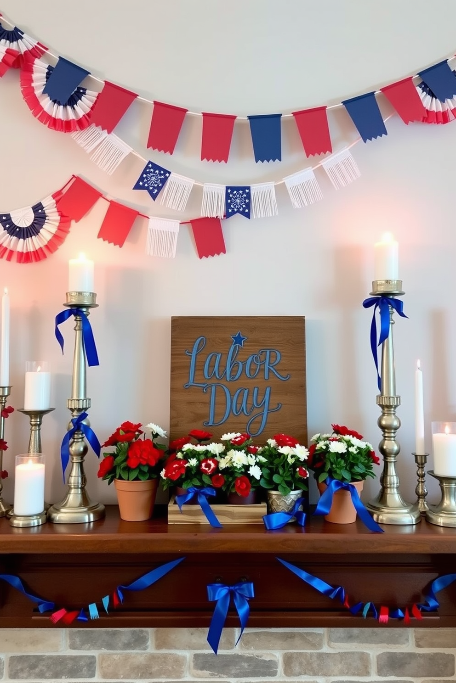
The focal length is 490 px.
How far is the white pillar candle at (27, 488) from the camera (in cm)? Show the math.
Edge pixels: (29, 454), (28, 516)
True size ≈ 13.5 cm
Size in pixels = √((29 - 28)² + (516 - 454)²) = 62 px
Depth = focal length · true size / size in pixels = 490 · 13.5 / 62 = 106.7 cm
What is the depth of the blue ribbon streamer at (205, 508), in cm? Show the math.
Edge pixels: (176, 496), (221, 526)
True size ≈ 11.4 cm
Size in pixels = √((221 - 176)² + (526 - 496)²) = 54 px
Depth = focal length · true size / size in pixels = 490 · 11.4 / 54 = 103.4 cm
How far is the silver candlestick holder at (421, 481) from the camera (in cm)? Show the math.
Edge pixels: (421, 454), (421, 515)
True size ≈ 14.3 cm
Size in pixels = 515 - 454 = 61 px
Depth = focal length · true size / size in pixels = 490 · 14.3 / 61 = 114.9 cm
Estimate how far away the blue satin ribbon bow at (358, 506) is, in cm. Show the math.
Edge pixels: (315, 511), (383, 532)
True size ≈ 14.8 cm
Size in pixels = √((383 - 315)² + (532 - 511)²) = 71 px
Depth = focal length · true size / size in pixels = 490 · 14.8 / 71 = 102.1 cm
